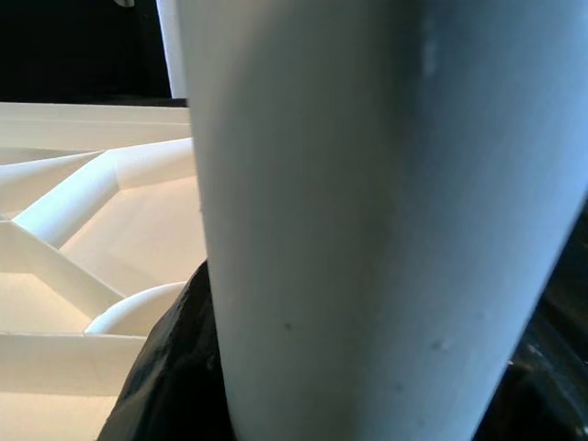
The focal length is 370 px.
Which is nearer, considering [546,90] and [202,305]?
[546,90]

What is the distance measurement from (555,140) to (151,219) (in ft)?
0.738

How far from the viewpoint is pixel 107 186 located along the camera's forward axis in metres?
0.247

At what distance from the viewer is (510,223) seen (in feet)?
0.161

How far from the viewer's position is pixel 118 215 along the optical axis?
234 mm

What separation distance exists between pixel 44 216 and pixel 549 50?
0.235 m

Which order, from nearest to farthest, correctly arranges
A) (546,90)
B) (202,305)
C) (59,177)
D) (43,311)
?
(546,90) → (202,305) → (43,311) → (59,177)

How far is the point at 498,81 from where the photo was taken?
41mm

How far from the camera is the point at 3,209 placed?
219 mm

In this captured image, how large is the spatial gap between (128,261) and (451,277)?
18.0 centimetres

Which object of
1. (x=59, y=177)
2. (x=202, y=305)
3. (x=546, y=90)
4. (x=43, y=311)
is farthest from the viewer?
(x=59, y=177)

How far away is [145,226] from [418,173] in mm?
211

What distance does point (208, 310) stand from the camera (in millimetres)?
67

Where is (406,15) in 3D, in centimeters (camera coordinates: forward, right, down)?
(3.9, 1.2, -2.1)

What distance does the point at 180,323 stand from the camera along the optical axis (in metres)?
0.063

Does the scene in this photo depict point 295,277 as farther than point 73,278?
No

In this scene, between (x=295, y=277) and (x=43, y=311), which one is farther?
(x=43, y=311)

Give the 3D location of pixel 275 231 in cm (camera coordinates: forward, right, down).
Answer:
(5.1, -0.3, 0.2)

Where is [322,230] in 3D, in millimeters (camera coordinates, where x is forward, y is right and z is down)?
(48, 4, 2)

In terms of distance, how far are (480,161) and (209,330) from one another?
0.049m

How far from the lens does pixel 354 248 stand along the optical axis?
0.048 meters

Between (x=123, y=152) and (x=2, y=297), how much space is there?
121 mm

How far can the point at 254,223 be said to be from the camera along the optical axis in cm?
5.2
